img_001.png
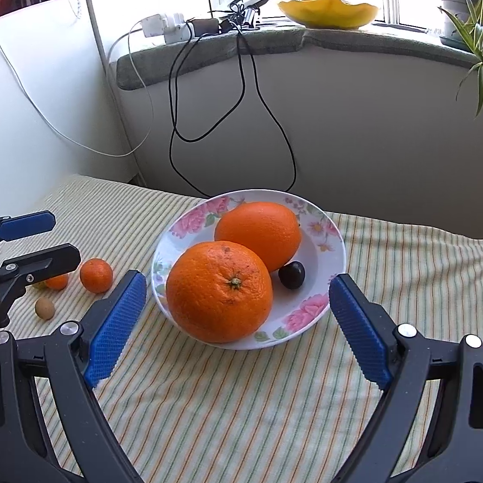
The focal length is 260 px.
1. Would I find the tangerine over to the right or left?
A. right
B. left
B.
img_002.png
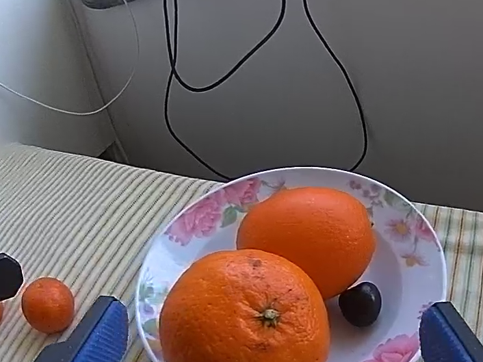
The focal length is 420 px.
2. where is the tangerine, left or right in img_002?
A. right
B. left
B.
